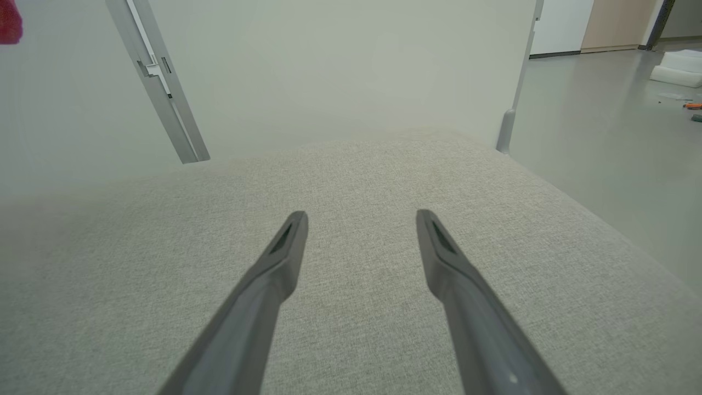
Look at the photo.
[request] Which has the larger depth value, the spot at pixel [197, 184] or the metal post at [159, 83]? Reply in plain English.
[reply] Farther: the metal post at [159, 83]
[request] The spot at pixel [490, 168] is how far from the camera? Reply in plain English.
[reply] Looks like 35.6 cm.
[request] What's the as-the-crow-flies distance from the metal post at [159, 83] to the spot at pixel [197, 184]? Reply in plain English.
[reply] Around 43.7 cm.
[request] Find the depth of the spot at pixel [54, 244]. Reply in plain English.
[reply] 27.6 cm from the camera.
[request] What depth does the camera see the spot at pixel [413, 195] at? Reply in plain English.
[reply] Maybe 31.0 cm.
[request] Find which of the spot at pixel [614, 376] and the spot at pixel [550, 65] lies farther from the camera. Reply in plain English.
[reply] That's the spot at pixel [550, 65].
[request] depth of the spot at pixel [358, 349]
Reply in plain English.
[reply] It's about 17.9 cm away.
